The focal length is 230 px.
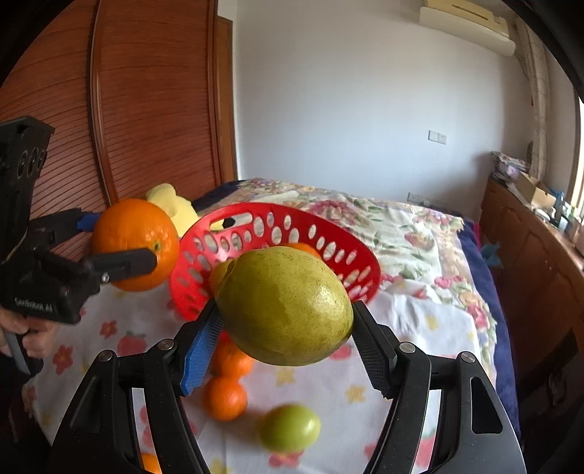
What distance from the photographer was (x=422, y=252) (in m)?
0.841

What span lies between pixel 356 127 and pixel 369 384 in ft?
6.385

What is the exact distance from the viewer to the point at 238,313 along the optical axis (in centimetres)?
8.5

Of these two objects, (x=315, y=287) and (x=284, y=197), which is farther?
(x=284, y=197)

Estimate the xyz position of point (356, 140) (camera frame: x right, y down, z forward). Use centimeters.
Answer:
(60.8, -87.7, 175.9)

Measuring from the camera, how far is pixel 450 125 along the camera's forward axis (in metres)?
1.315

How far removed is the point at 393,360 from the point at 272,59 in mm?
2312

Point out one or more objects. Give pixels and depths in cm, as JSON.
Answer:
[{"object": "small green fruit", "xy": [290, 427], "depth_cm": 13.2}, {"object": "wooden wardrobe", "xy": [153, 102], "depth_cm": 72.4}, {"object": "yellow-green pear", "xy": [285, 306], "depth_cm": 8.2}]

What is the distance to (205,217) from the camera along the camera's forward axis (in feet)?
0.990

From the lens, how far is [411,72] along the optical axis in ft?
3.987

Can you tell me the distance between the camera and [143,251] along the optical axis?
12.3cm

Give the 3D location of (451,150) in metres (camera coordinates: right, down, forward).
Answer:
(1.407, -0.770, 1.420)

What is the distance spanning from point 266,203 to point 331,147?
5.867 ft

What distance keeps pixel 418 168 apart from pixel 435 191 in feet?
0.858

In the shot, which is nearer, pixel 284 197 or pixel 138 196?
pixel 138 196

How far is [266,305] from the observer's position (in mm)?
82

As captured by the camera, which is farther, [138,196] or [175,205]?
[138,196]

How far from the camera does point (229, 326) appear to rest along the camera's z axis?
0.091 meters
